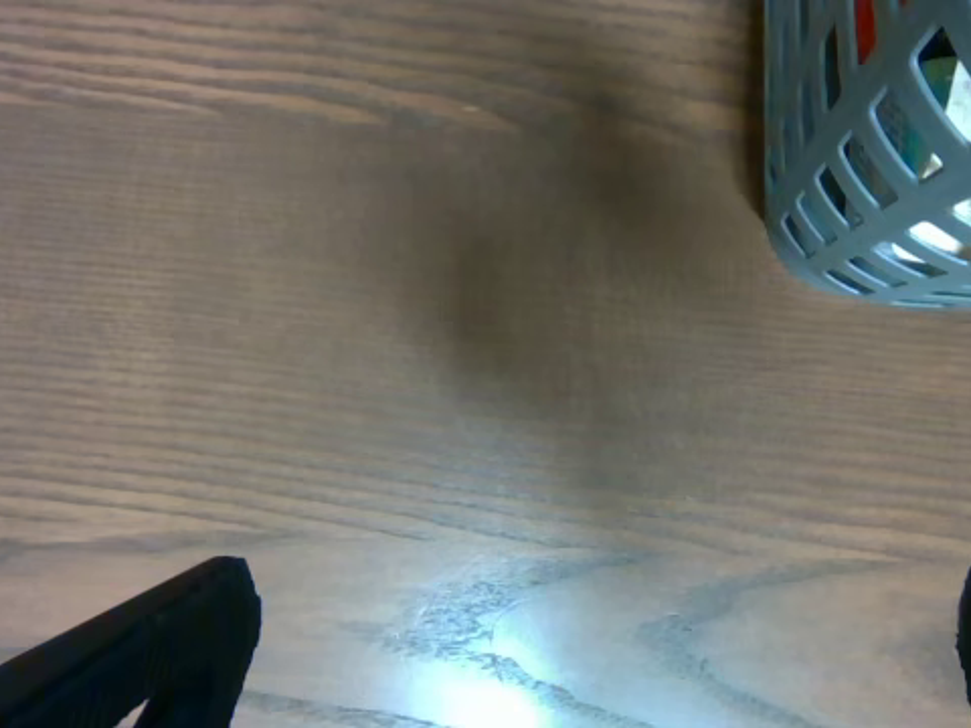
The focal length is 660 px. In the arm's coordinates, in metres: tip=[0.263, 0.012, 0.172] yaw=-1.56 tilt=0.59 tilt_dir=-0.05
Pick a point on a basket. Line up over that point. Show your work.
Basket: pixel (929, 229)
Where the gripper would land: (546, 504)
Gap right in the image ≈ 0.101 m
Gap up in the image ≈ 0.081 m
Image right, in the arm's axes = (cos(yaw), sin(yaw)) = (cos(-1.56), sin(-1.56)) = (0.011, -1.000)
Image up, in the arm's axes = (-sin(yaw), cos(yaw)) = (1.000, 0.011)
Move = gap right × image right + gap up × image up = 0.101 × (0.011, -1.000) + 0.081 × (1.000, 0.011) = (0.082, -0.100) m
New position = tip + move = (0.263, 0.012) + (0.082, -0.100) = (0.345, -0.088) m
Distance to move = √(0.082² + (-0.100)²) = 0.129 m
Lined up before the move (within 0.02 m)? 0.129 ≥ 0.02, so no
